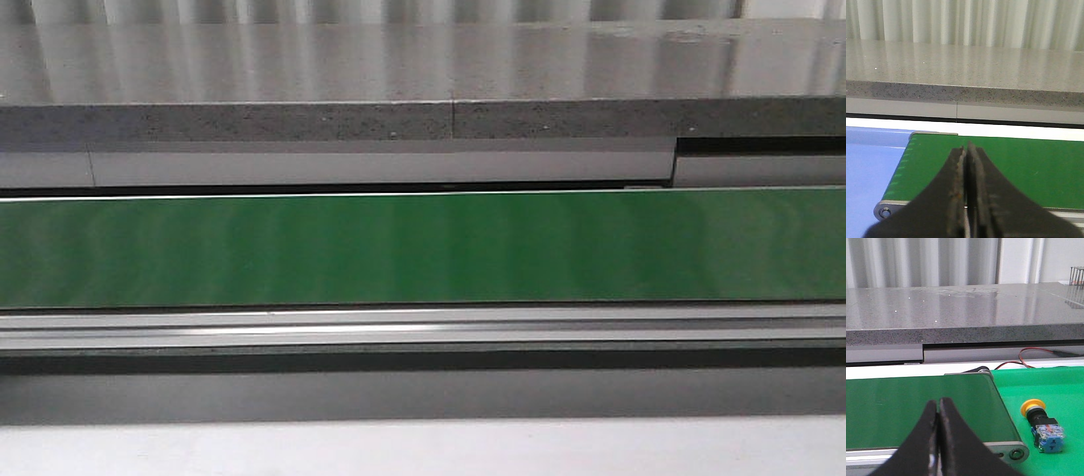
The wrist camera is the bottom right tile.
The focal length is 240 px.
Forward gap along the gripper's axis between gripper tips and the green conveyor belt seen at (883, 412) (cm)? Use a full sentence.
The approach-axis offset between the TCP and the green conveyor belt seen at (883, 412) is 17.1 centimetres.
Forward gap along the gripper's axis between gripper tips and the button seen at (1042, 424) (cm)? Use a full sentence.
The approach-axis offset between the TCP and the button seen at (1042, 424) is 18.8 centimetres.
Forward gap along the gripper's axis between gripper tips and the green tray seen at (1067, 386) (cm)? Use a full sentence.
The approach-axis offset between the TCP and the green tray seen at (1067, 386) is 32.6 centimetres.
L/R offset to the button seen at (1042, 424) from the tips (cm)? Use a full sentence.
To line the gripper up with the button seen at (1042, 424), it needs to move 14.3 centimetres to the right.
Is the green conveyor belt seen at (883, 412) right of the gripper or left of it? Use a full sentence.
The lateral correction needed for the green conveyor belt seen at (883, 412) is to the left.
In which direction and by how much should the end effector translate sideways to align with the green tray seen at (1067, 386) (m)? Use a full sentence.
Relative to the jaws, the side-to-side position of the green tray seen at (1067, 386) is 0.248 metres to the right.
